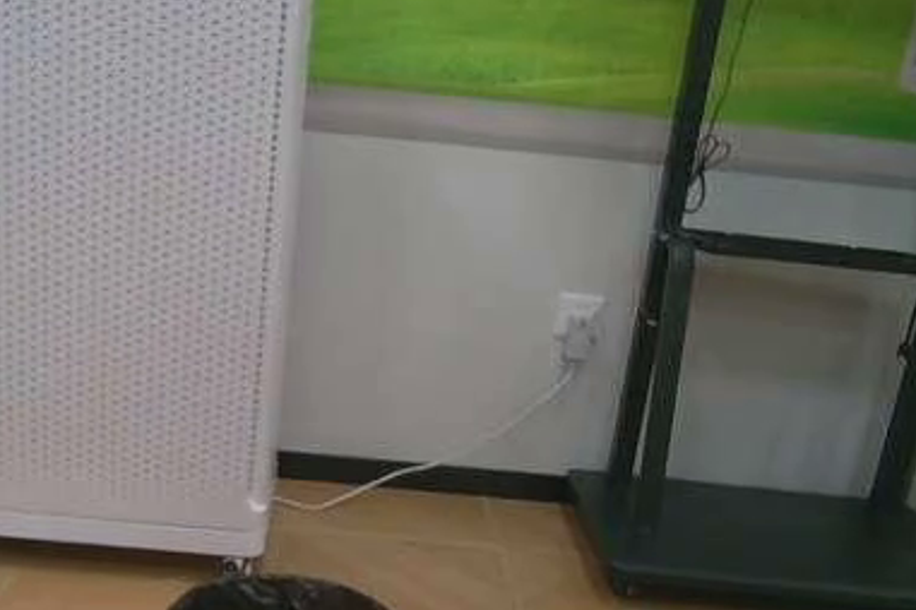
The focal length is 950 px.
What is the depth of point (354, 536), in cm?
173.2
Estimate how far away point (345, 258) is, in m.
1.831
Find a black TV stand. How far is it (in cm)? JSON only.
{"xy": [847, 553], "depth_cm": 166.5}
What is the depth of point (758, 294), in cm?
185.6
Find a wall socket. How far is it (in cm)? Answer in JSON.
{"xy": [575, 332], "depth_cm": 185.1}
